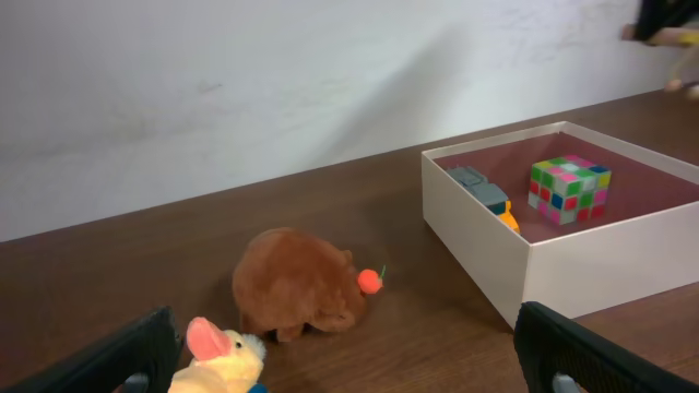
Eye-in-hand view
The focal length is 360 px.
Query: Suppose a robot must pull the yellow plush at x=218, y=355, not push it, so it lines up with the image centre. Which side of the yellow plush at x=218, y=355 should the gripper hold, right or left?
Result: Right
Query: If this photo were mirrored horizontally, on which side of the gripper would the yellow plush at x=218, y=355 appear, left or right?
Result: Right
